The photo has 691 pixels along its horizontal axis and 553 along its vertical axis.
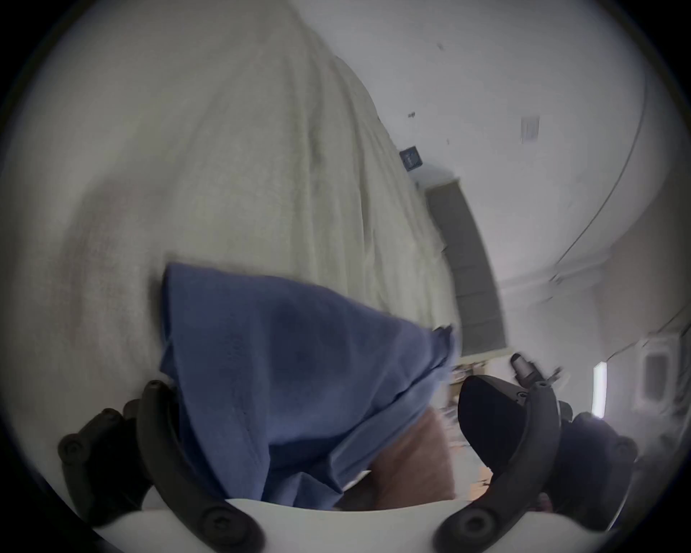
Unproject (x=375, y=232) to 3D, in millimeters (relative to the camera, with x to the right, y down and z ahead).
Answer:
(40, -62, 276)

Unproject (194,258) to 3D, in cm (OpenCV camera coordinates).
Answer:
(-6.7, -0.8, 7.5)

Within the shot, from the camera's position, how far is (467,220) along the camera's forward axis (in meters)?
1.102

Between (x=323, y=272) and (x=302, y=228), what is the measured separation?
3.7 cm

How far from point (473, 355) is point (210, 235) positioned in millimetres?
1154

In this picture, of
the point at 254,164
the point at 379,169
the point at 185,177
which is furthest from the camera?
the point at 379,169

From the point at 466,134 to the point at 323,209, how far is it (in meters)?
1.350

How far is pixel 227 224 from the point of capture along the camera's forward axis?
92mm

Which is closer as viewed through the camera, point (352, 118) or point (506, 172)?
point (352, 118)

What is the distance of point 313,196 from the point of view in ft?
0.532

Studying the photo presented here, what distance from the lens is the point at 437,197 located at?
1256mm

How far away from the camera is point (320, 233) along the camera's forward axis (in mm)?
159

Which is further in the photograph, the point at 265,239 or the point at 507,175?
the point at 507,175

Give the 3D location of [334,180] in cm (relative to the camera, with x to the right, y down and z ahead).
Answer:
(-1.2, -10.2, 20.1)

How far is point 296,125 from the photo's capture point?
0.516 feet

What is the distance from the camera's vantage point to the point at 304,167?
159 millimetres

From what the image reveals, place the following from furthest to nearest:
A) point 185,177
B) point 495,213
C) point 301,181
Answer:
point 495,213, point 301,181, point 185,177

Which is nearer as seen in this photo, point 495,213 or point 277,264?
point 277,264

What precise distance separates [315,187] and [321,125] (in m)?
0.112

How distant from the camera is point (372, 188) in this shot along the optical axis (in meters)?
0.317

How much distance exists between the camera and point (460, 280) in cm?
103.0

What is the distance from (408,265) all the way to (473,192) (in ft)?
5.066

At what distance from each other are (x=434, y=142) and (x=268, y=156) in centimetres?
131.0
